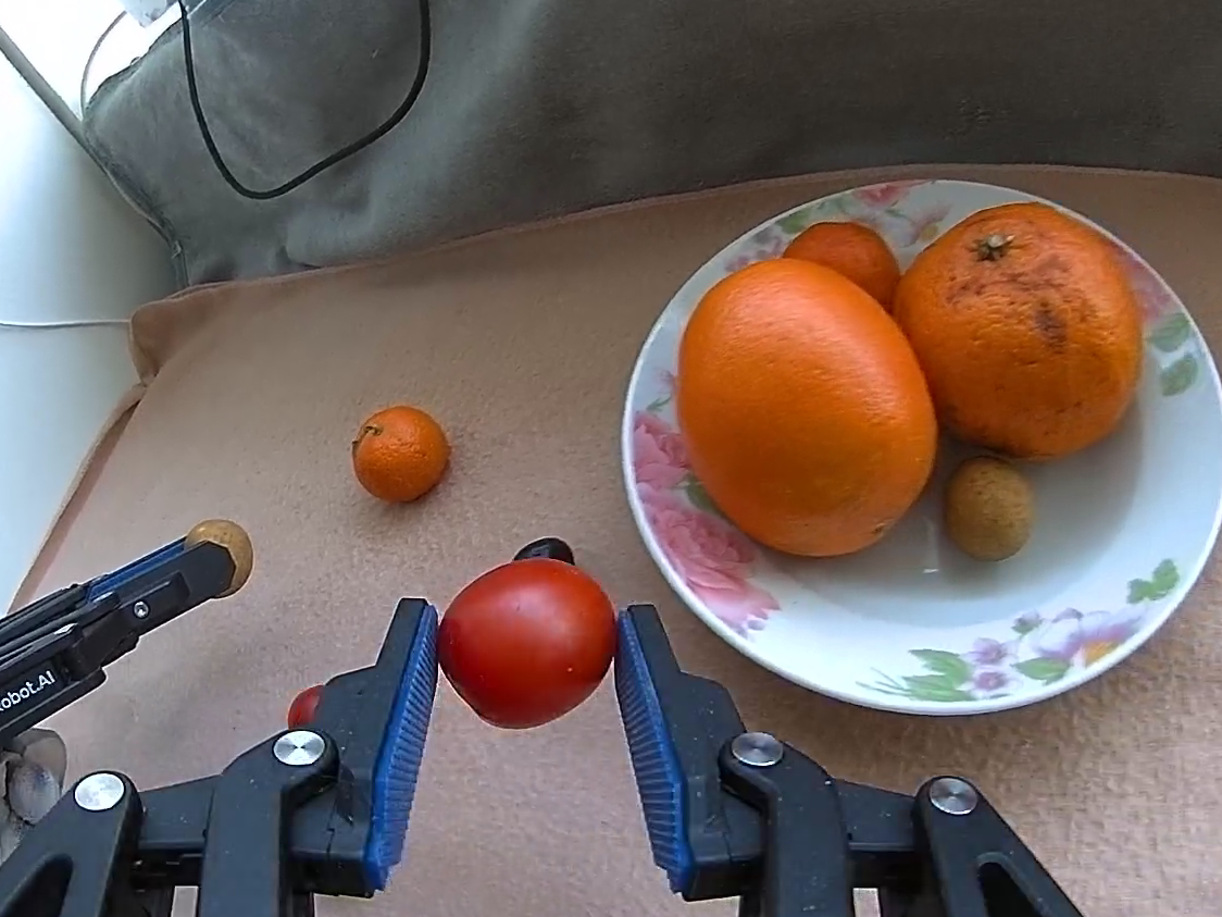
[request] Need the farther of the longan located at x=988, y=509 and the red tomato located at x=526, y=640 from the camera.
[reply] the longan
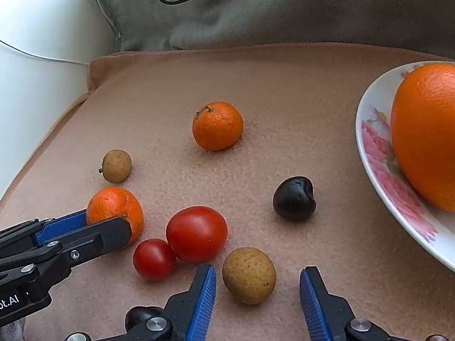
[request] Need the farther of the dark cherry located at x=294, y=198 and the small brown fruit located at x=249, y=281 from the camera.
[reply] the dark cherry
